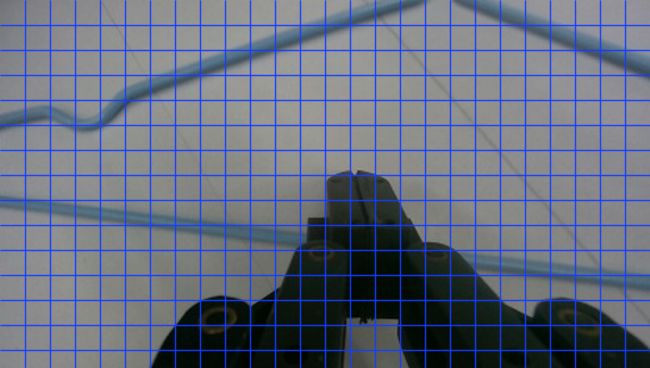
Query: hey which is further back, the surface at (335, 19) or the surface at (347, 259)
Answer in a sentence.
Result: The surface at (335, 19) is further away.
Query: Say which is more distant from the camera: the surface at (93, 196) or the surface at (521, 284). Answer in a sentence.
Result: That would be the surface at (93, 196).
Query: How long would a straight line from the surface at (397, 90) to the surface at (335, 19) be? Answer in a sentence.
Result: My estimate is 0.039 m.
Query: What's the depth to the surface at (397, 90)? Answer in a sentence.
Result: The depth is 0.125 m.
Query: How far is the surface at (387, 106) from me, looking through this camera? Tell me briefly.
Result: 0.125 m from the camera.
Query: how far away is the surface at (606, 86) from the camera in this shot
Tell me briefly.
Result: 0.116 m.
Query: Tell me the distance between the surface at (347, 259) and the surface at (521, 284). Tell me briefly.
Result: Around 0.074 m, point to point.
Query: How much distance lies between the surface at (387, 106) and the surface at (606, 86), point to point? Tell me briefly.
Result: roughly 0.076 m
